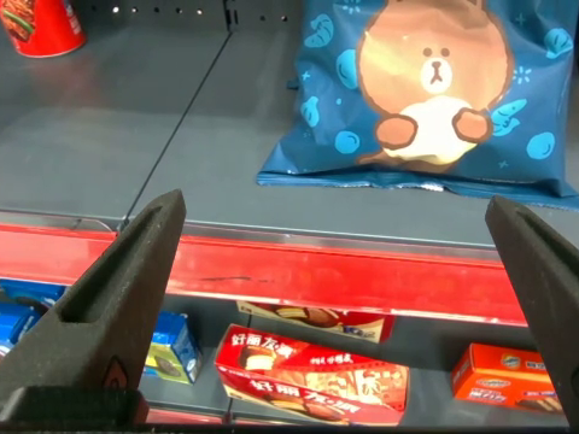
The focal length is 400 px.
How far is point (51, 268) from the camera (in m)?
0.254
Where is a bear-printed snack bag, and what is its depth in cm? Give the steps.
Location: (434, 76)
Endpoints: (298, 104), (567, 104)
Size in the image = 567 − 298 = 269 px
Real size ≈ 14.8 cm
Depth = focal length × real size / size in the image = 400 × 14.8 / 269 = 22.0 cm
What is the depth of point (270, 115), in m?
0.303
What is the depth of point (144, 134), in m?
0.290
